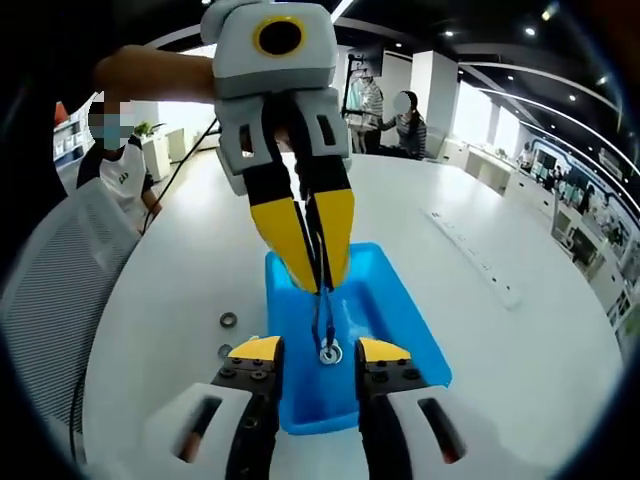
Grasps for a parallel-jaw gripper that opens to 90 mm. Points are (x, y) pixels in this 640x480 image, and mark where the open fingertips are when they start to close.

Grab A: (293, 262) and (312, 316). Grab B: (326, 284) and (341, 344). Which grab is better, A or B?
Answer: B

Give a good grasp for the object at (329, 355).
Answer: [[319, 286], [342, 338]]

